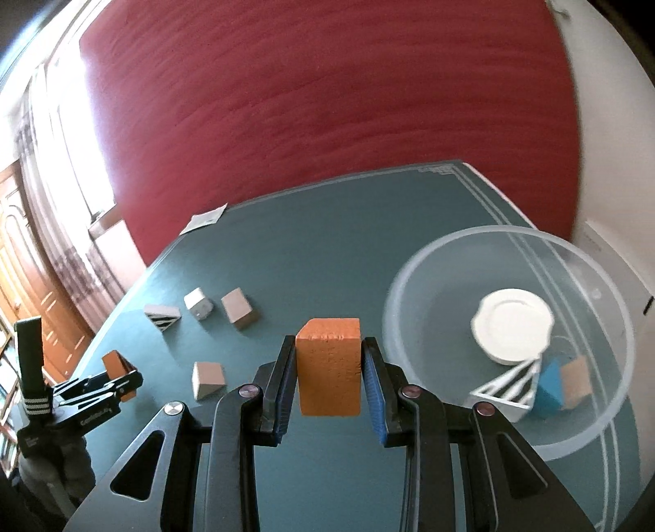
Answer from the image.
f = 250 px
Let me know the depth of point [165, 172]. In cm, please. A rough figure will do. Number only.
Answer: 63
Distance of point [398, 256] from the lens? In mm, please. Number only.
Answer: 281
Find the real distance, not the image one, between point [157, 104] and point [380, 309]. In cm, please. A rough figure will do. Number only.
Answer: 84
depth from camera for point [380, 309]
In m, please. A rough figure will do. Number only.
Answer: 0.23
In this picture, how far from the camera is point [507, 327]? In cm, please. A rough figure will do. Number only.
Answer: 14
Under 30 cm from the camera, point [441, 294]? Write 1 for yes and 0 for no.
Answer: 1
